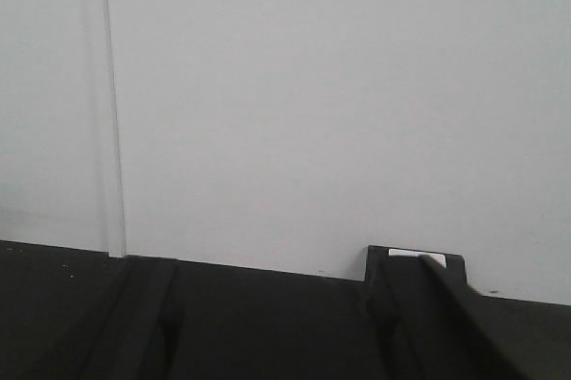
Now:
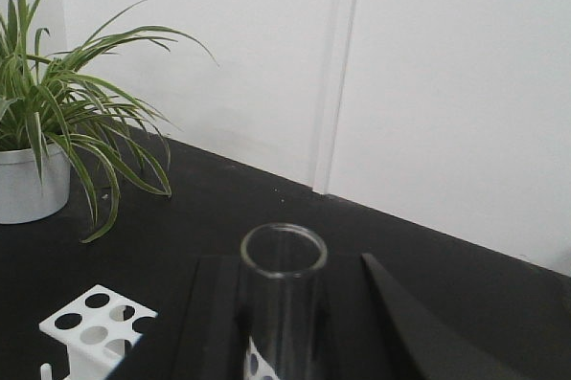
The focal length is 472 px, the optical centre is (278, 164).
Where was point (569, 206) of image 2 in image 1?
[347, 216]
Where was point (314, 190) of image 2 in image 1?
[111, 254]
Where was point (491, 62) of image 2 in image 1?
[252, 96]
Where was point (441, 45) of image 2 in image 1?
[204, 85]
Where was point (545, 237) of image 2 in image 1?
[335, 249]
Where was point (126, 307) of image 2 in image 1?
out of view
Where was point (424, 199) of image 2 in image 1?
[225, 238]
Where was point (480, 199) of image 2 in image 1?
[274, 226]
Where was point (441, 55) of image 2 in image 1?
[207, 95]
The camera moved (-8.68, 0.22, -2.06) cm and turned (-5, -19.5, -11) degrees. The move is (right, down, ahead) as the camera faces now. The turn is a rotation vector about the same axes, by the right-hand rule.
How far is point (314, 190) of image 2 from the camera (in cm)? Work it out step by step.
In image 1: (111, 254)
Lens distortion: small
Corrected for the turn = (111, 254) rotated by (5, 19.5, 11) degrees = (269, 191)
Shift in x = 269 - 314 = -45 px
Pixels from centre = 269 - 278 = -9 px
Depth = (focal length * move right - pixels from centre * move ahead) / shift = (472 * (-8.68) - (-9) * (-2.06)) / (-45) = (-4096.96 - 18.54) / (-45) = -4115.5 / (-45) = 91.5 cm
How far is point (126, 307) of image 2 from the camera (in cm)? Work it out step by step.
In image 1: out of view, so can't triangulate
Depth ~ 46.8 cm
